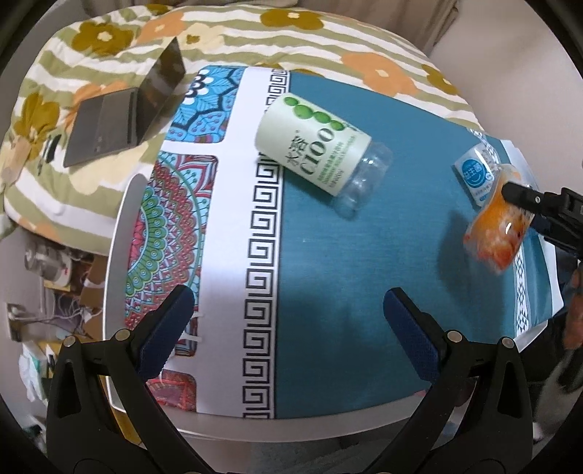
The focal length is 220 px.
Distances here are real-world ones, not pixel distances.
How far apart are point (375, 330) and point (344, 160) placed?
5.78 inches

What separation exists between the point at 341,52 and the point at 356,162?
28.33 inches

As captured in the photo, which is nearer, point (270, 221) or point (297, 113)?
point (297, 113)

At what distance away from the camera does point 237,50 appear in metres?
0.55

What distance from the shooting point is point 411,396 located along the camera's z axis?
0.497ft

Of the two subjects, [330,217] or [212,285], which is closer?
[212,285]

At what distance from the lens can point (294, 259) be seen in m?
0.18

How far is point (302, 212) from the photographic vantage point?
200 mm

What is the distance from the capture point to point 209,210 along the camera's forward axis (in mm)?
186

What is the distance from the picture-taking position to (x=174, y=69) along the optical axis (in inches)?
15.40

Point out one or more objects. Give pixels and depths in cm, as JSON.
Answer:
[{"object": "laptop", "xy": [124, 117], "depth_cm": 42.0}, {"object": "flowered bedding", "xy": [328, 47], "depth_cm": 60.0}]

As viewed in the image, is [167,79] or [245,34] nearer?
[167,79]

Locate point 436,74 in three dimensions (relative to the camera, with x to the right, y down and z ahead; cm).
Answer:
(68.1, -69.2, 70.3)

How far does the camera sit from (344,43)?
627mm

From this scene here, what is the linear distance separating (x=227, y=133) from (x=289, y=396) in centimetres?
25.3

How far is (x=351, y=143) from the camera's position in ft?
0.51

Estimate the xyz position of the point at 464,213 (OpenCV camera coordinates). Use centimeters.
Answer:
(23.3, -1.4, 23.6)

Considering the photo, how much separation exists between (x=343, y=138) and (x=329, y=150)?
0.01 metres
